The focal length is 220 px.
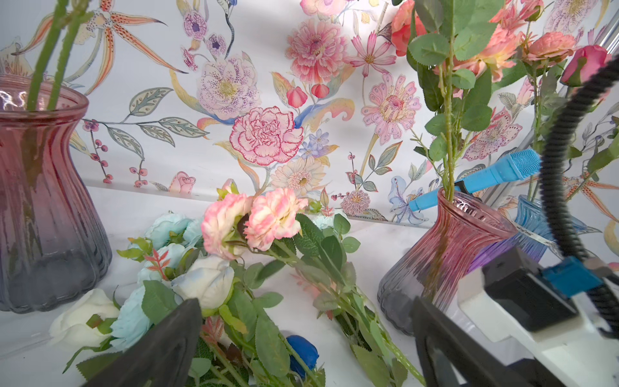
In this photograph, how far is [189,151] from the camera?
46.7 cm

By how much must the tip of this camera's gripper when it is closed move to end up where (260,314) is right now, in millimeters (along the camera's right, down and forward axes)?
(-53, 86, 156)

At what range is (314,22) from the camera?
1.325 ft

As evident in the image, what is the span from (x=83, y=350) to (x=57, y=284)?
0.074 metres

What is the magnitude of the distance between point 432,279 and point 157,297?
35.1cm

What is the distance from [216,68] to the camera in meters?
0.406

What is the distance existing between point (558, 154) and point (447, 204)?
17.9 cm

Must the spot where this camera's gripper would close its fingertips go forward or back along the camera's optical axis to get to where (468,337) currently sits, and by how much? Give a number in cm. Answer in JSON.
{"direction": "back", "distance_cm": 2.5}

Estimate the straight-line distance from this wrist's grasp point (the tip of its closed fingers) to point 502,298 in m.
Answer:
0.112

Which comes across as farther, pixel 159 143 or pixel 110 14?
pixel 159 143

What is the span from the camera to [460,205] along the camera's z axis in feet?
1.086

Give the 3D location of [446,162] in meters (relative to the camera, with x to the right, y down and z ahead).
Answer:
(0.209, -0.037, 0.323)

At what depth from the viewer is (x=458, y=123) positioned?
278 mm

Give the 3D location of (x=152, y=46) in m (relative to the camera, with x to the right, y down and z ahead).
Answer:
(-0.265, -0.229, 0.372)

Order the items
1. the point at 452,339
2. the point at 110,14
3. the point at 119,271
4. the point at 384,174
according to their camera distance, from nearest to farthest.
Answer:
1. the point at 452,339
2. the point at 119,271
3. the point at 110,14
4. the point at 384,174

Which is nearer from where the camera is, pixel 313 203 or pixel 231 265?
pixel 231 265

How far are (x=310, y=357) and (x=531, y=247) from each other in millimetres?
472

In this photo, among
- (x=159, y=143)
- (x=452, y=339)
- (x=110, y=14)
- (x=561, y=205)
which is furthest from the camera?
(x=159, y=143)

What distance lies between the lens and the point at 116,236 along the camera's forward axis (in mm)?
343

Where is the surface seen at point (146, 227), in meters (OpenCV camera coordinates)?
(-0.279, 0.063, 0.379)

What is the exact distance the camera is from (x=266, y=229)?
0.190m

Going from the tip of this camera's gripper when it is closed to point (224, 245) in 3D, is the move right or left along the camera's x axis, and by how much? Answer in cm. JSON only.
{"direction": "left", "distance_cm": 7.4}

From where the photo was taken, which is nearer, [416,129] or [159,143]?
[159,143]

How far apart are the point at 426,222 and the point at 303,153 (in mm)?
491

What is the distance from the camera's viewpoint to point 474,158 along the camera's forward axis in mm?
653

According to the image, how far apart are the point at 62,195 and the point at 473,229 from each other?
1.490ft

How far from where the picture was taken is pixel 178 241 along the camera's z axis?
31.6cm
